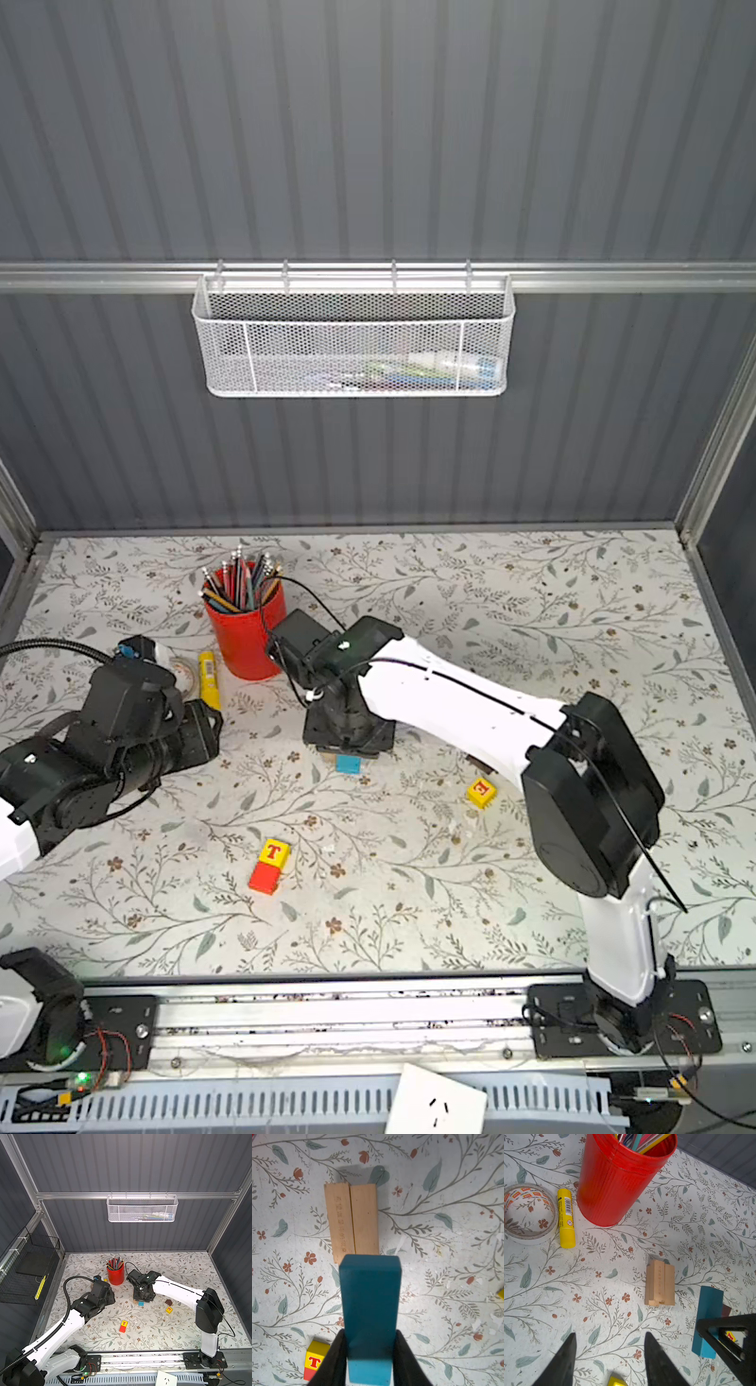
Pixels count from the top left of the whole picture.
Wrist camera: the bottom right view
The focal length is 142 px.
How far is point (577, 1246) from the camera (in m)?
0.264
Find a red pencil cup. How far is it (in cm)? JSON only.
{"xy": [615, 1182], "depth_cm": 18.4}
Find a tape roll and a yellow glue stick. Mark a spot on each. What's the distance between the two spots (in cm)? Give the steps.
Tape roll: at (526, 1213), depth ≈ 24.5 cm
Yellow glue stick: at (566, 1219), depth ≈ 24.1 cm
Difference in the image plane ≈ 7.2 cm
Depth difference = 24.5 - 24.1 = 0.4 cm
Total distance = sqrt(difference in the image plane^2 + depth difference^2) = sqrt(7.2^2 + 0.4^2) = 7.2 cm
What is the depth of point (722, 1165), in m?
0.511
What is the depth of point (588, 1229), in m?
0.278
